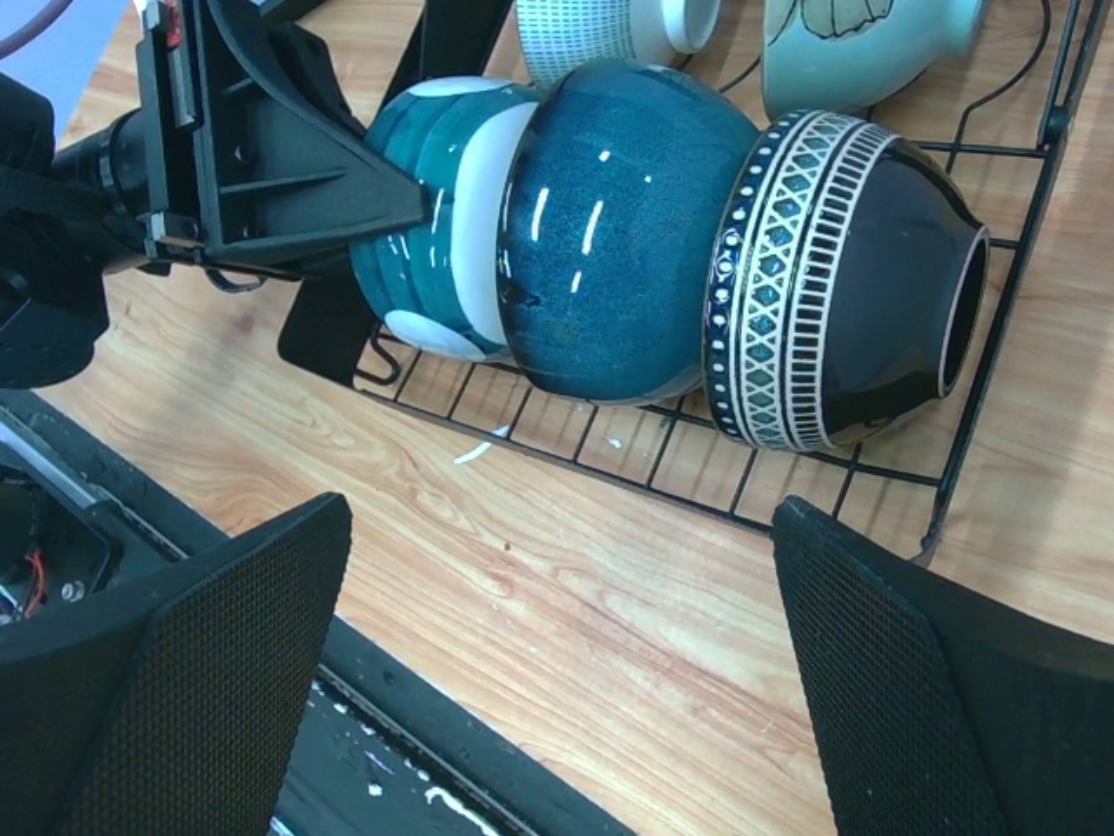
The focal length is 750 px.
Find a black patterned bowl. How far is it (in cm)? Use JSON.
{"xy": [853, 242], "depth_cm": 19.7}
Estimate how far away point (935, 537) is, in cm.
26.4
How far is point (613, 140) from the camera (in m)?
0.214
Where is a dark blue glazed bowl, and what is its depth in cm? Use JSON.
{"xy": [634, 148], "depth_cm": 21.3}
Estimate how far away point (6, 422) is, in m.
0.578
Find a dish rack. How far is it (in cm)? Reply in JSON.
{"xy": [653, 448], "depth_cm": 32.8}
